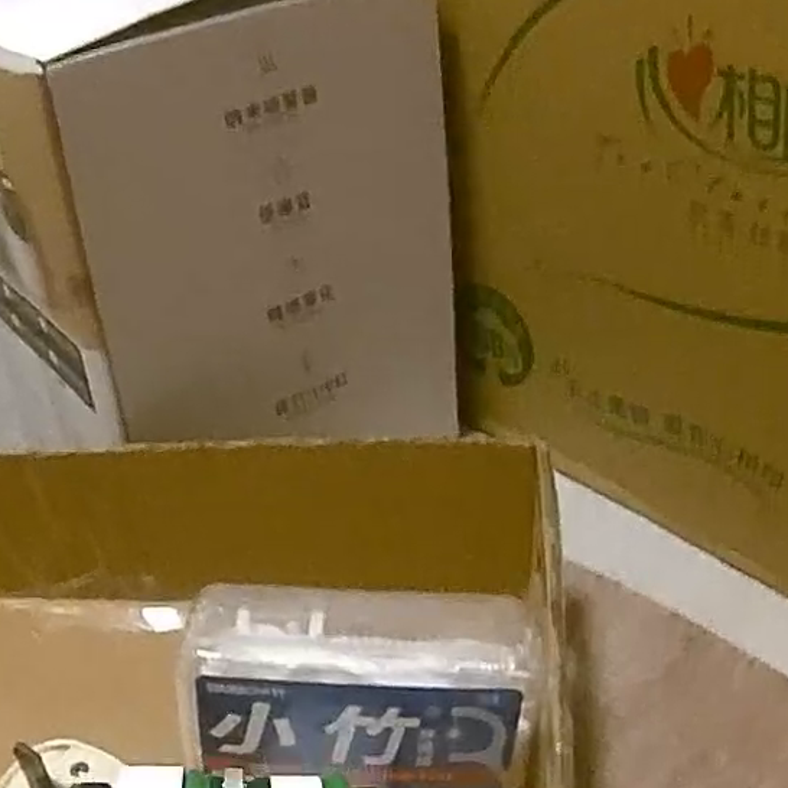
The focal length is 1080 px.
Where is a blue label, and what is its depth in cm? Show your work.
Position in the image: (436, 751)
Opposite edges: (200, 744), (514, 758)
Size in the image = √((514 − 200)² + (758 − 744)²) = 314 px
Actual size ≈ 7.4 cm
Distance = focal length × actual size ÷ size in the image = 1080 × 7.4 ÷ 314 = 25.5 cm
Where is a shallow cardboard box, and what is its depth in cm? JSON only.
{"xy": [3, 593], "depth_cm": 36.1}
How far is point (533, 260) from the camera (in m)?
0.334
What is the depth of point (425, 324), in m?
0.360
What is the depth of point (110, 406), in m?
0.315
